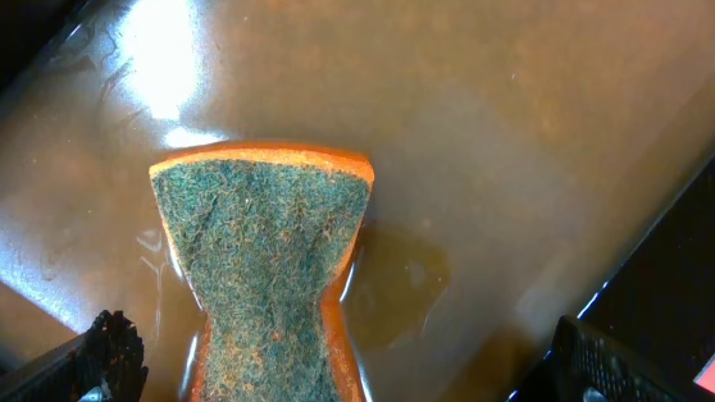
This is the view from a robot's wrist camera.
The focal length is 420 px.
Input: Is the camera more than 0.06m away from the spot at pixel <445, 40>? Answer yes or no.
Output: yes
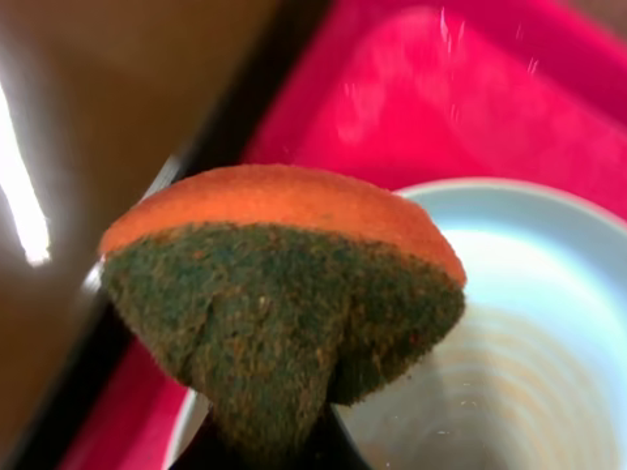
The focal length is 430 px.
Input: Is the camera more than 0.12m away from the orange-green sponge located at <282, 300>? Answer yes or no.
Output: no
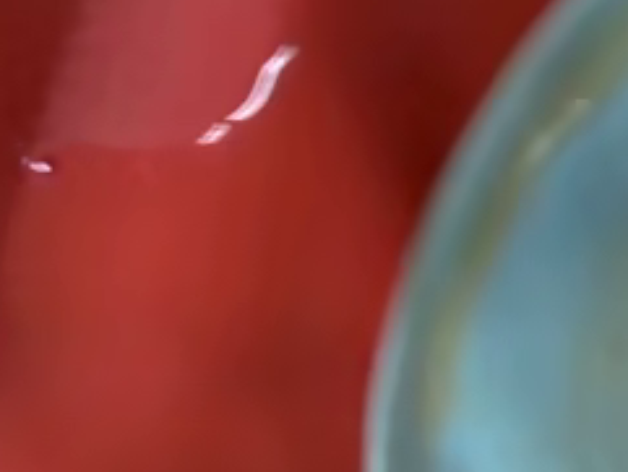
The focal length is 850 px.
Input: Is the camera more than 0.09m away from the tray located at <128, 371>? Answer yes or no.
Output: yes
